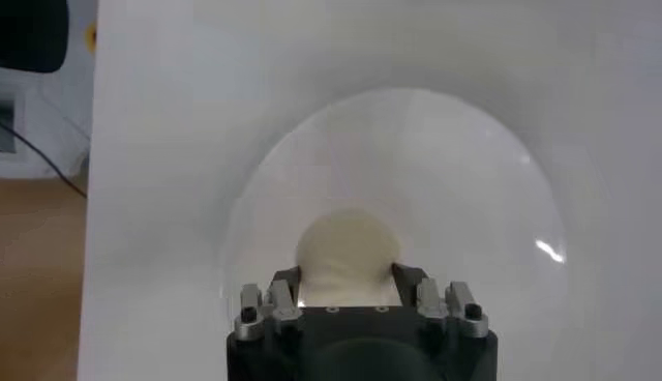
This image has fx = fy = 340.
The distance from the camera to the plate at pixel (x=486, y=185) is 12 inches.
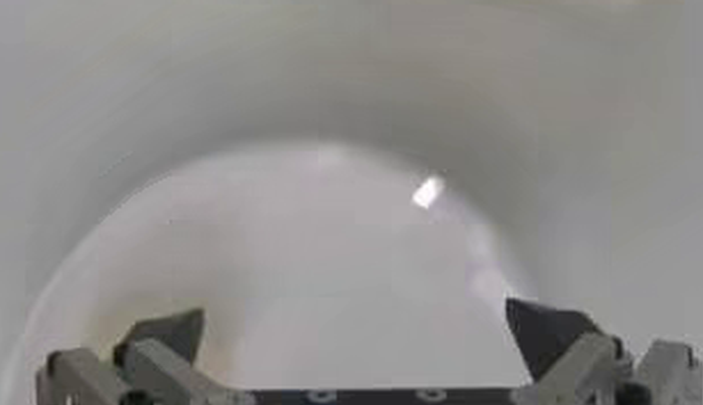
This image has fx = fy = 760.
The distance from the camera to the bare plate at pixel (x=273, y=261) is 17 inches.
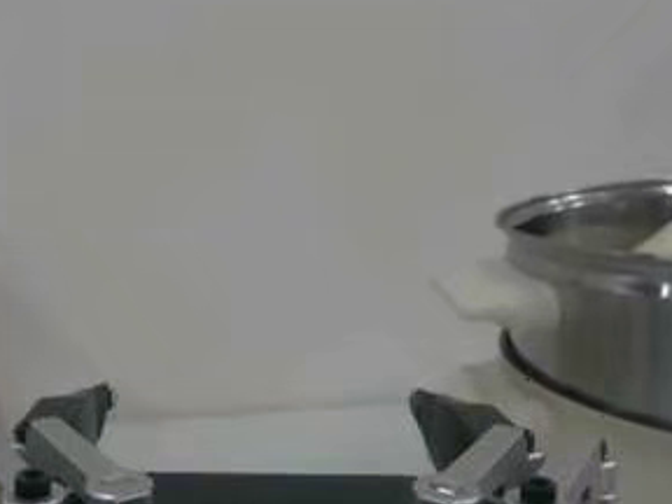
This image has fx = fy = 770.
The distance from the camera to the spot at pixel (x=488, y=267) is 17 inches.
